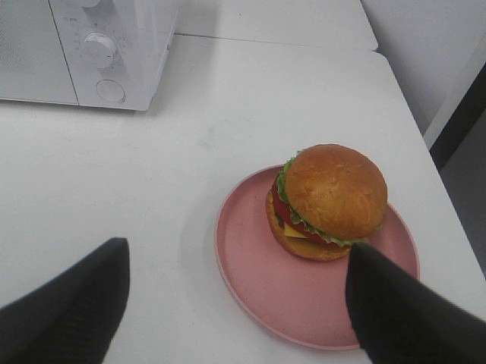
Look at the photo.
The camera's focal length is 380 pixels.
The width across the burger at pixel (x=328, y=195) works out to 11.4 centimetres.
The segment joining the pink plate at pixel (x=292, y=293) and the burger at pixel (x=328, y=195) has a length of 9.9 centimetres.
